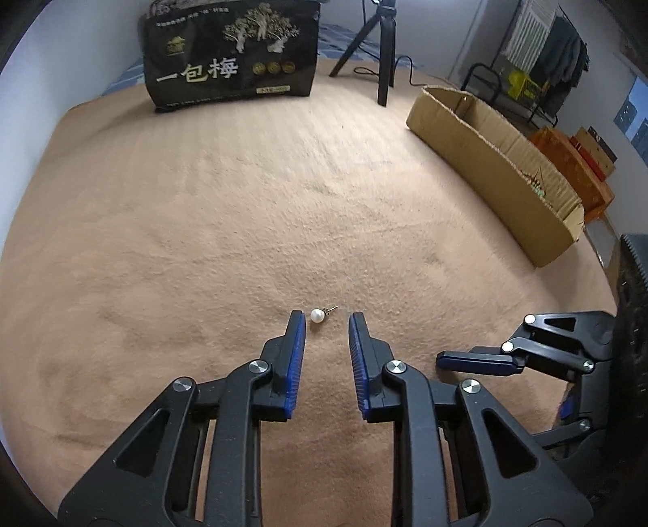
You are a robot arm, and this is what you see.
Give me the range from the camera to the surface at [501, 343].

160 millimeters.

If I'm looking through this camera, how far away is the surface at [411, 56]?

1395 millimeters.

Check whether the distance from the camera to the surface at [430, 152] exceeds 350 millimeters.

No.

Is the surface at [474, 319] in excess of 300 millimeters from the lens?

No.

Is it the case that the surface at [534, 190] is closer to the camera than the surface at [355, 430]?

No.

